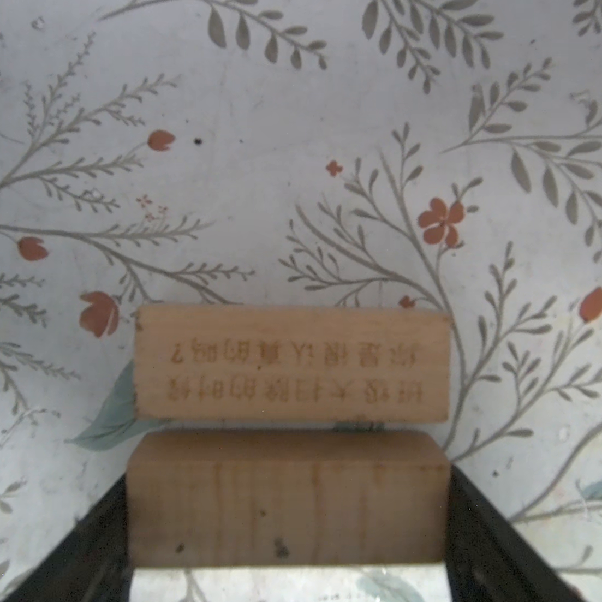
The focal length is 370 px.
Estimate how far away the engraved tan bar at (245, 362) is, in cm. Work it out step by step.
Physical size: about 7.5 cm
Edge pixels: (134, 360), (450, 367)
Apparent size = sqrt((450 - 134)^2 + (367 - 360)^2) = 316 px
Distance = focal length * physical size / apparent size = 370 * 7.5 / 316 = 8.8 cm
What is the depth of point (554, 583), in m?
0.06
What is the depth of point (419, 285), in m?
0.10
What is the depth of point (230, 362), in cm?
8.7
